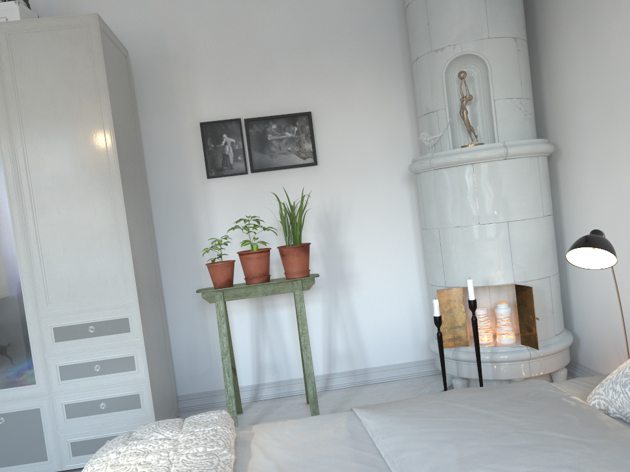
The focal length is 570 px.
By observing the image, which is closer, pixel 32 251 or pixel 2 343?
pixel 32 251

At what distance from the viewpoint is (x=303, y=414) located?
3198mm

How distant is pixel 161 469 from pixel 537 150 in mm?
2405

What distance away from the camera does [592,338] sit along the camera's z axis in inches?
121

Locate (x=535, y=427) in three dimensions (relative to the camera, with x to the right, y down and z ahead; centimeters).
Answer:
(46, 40, 119)

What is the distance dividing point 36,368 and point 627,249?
2.86m

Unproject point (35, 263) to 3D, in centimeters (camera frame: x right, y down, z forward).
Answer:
(-134, 13, 274)

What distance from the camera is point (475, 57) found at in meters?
2.97

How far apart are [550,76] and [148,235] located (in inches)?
94.7

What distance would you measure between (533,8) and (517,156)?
0.99 m

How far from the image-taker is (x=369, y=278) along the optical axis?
364cm

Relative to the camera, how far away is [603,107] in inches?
108

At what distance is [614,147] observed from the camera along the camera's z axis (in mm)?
2683

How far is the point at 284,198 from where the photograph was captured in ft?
11.7

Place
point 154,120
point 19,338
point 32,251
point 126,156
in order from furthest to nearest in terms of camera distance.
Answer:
1. point 19,338
2. point 154,120
3. point 126,156
4. point 32,251

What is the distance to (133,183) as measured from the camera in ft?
9.97

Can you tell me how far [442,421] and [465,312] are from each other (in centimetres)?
176

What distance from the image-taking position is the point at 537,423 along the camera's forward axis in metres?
1.22

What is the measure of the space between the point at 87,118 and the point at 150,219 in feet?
2.56

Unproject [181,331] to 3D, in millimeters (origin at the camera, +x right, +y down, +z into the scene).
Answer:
(-827, 591, 3545)

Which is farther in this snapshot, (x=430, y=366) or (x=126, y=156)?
(x=430, y=366)

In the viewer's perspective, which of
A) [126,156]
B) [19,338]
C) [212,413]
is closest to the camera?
[212,413]
